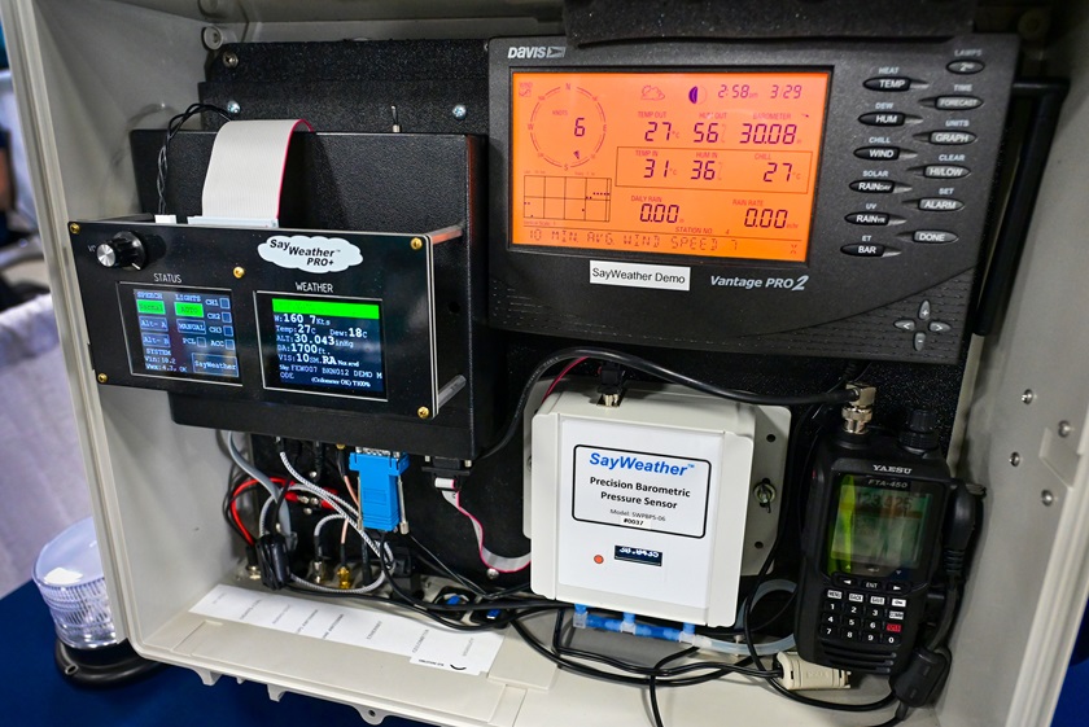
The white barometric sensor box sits 50 cm from the camera.
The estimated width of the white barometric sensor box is 14 cm.
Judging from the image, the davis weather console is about 25 cm long.
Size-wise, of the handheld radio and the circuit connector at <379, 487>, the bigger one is the handheld radio.
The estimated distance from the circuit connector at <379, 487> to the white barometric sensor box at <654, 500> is 18 cm.
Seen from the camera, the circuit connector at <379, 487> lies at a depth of 57 cm.
